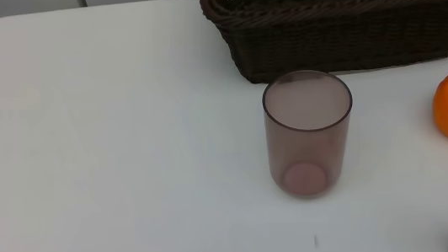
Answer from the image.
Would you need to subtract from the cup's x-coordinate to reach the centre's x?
Yes.

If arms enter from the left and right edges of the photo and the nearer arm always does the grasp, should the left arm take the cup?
No.

